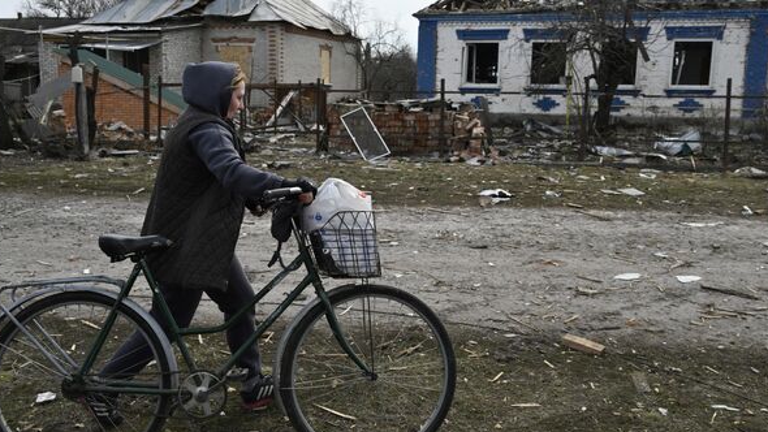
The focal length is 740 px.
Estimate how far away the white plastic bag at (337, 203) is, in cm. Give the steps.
Endpoints: (303, 209), (373, 209)
Actual size ≈ 27.4 cm
Size in pixels = 373 − 303 = 70 px
Distance from the camera = focal length × actual size / size in pixels = 740 × 27.4 / 70 = 289.7 cm
